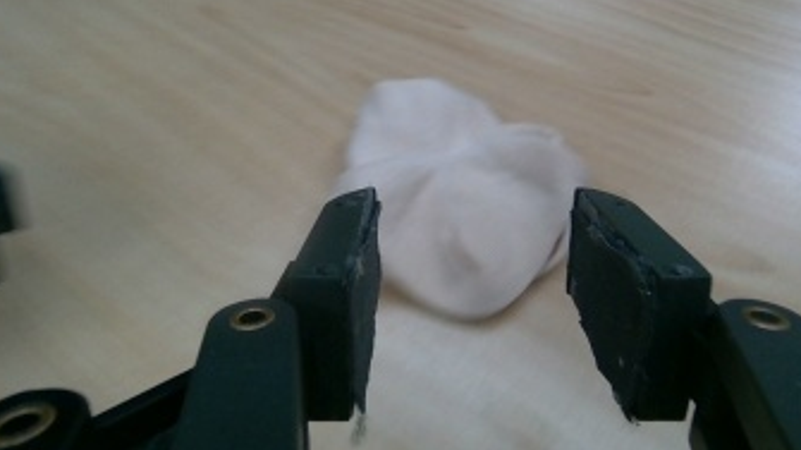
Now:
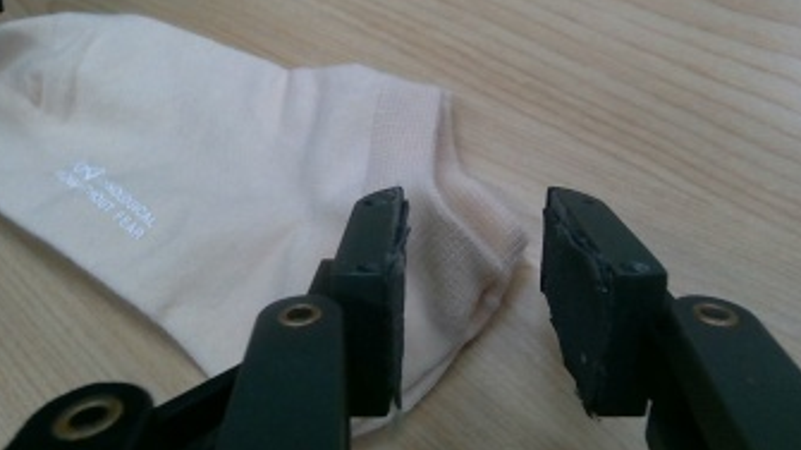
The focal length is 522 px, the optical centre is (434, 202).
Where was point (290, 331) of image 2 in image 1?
on the gripper
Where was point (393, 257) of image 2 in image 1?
on the gripper
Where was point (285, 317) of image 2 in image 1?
on the gripper
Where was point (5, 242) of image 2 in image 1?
out of view
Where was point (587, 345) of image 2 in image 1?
on the gripper
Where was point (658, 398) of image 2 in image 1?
on the gripper
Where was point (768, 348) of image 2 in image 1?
on the gripper
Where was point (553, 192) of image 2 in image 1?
on the gripper
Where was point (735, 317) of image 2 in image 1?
on the gripper
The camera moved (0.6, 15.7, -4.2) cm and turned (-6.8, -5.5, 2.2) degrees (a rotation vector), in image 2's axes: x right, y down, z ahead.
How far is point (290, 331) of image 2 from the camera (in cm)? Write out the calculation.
Same point in image 1: it moves with the camera, so can't triangulate
Estimated depth ≈ 6.3 cm
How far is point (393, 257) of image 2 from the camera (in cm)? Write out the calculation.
Same point in image 1: it moves with the camera, so can't triangulate
Estimated depth ≈ 7.5 cm
